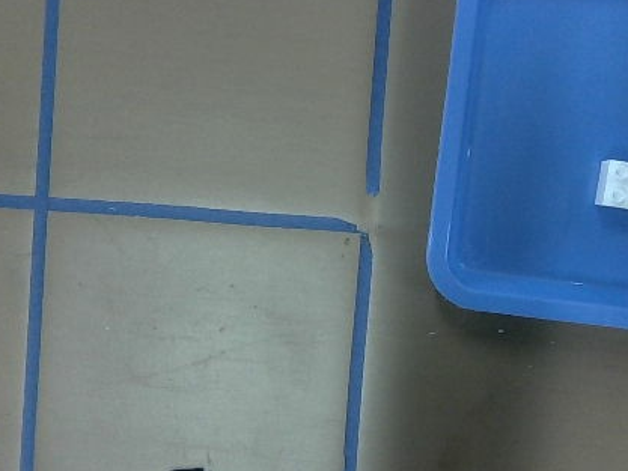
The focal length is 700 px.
How far off is the spot at column 306, row 53 from whoever took this picture?
A: 109.3cm
B: 50.7cm

B

The spot at column 324, row 385 — depth?
A: 52.2cm
B: 26.0cm
C: 13.0cm
D: 6.5cm

A

I want to know how far the spot at column 518, row 455 is from the camera.
A: 50.9cm
B: 25.9cm

A

depth of the spot at column 594, row 470
A: 105.7cm
B: 50.3cm
C: 153.1cm
D: 72.9cm

B

Give me the direct distance from the spot at column 301, row 384 to the spot at column 324, row 385.

1.7cm

How far back from the lens is the spot at column 515, row 447?
A: 82.5cm
B: 50.9cm
C: 133.7cm

B

What's the range from the camera to the spot at column 579, row 410?
A: 30.4cm
B: 18.4cm
C: 50.2cm

C

Guess how far the spot at column 301, row 384 is from the lens.
A: 52.3cm
B: 109.5cm

A

